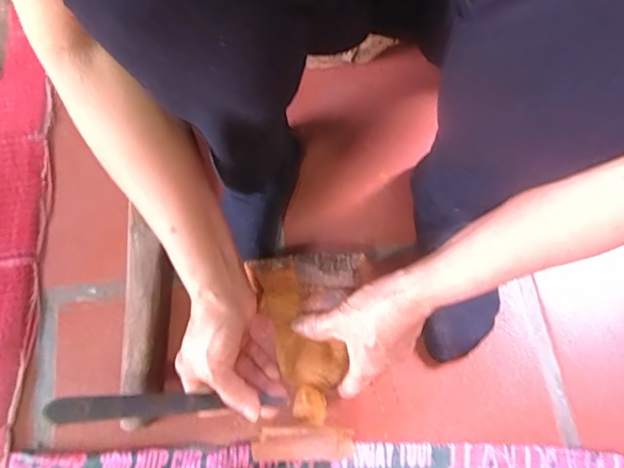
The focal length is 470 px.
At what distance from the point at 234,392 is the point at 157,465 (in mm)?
124

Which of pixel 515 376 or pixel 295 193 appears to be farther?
pixel 295 193

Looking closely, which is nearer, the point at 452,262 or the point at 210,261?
the point at 452,262

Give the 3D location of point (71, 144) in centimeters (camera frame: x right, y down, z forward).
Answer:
(-28.4, -10.6, 55.8)

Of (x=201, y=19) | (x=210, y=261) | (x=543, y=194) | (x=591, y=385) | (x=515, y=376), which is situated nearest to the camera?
(x=201, y=19)

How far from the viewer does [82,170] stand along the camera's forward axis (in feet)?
1.797

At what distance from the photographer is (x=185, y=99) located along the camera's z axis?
0.880ft

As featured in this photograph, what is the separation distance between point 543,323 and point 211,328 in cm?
33.6

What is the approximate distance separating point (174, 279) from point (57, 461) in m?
0.199

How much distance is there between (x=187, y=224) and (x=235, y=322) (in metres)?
0.090

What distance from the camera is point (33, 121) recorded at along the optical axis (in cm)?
57.0

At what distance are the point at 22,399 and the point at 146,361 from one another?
0.137 meters

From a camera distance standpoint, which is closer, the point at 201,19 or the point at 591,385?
the point at 201,19

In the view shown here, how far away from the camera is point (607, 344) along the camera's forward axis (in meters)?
0.609

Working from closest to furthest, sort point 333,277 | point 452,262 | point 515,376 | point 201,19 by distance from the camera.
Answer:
point 201,19, point 452,262, point 333,277, point 515,376

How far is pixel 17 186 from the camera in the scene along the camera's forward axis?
1.789 ft

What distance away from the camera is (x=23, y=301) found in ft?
1.643

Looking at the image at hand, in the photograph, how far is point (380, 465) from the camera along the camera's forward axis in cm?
44.8

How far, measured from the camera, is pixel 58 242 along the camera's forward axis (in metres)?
0.526

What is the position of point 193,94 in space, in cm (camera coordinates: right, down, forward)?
(-6.5, -7.7, 26.0)

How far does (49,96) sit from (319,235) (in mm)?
374

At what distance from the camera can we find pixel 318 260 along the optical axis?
423 mm

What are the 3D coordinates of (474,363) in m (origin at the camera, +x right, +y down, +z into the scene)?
(0.164, 0.131, 0.478)
